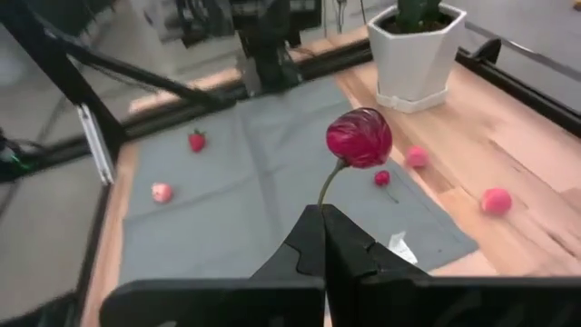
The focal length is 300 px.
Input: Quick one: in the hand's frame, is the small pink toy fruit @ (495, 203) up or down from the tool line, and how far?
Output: Down by 11.3 cm
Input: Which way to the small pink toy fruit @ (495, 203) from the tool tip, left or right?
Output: Right
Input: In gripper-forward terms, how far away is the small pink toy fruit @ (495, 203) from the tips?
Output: 22.3 cm
